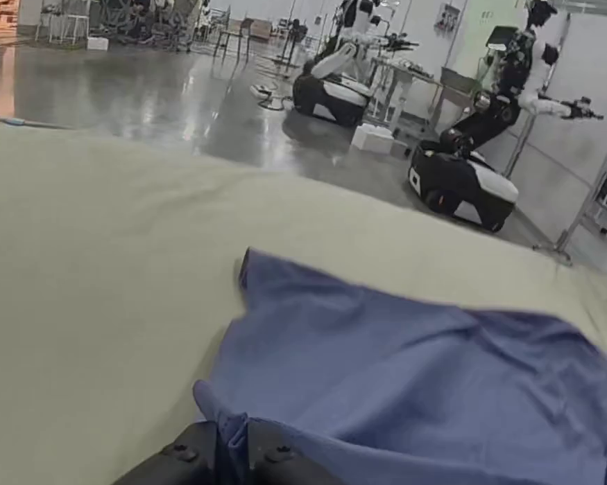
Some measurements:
Looking at pixel [19, 25] and pixel [370, 171], the one further back is pixel [19, 25].
Between pixel [25, 2] and pixel [257, 264], the lens is nearest to pixel [257, 264].
Between pixel [26, 12] and pixel [93, 118], the one closer to the camera is pixel [93, 118].
From the viewpoint of this photo, pixel [127, 92] is 2.96 metres away.
A straight line from pixel [25, 2] to pixel [93, 118] would be 5.13 metres long.
